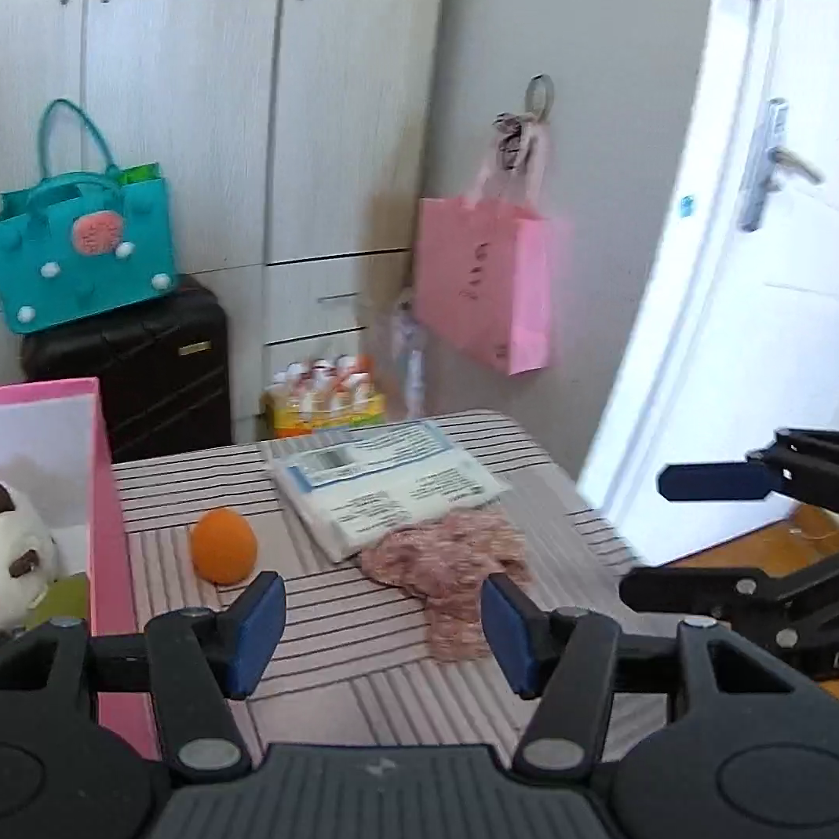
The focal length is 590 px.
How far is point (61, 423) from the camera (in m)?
0.299
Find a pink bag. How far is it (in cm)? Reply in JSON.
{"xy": [481, 285], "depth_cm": 97.7}
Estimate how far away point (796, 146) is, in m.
0.659
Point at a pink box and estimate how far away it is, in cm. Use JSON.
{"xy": [36, 434], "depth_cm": 29.7}
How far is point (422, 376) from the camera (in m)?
1.333
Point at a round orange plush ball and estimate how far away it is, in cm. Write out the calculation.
Location: (224, 540)
Opposite edges: (218, 508), (229, 584)
Apparent size = sqrt((229 - 218)**2 + (584 - 508)**2) = 77 px
True size ~ 4.4 cm
Depth = focal length * true size / apparent size = 590 * 4.4 / 77 = 33.7 cm
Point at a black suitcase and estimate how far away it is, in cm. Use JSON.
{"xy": [158, 355], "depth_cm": 89.8}
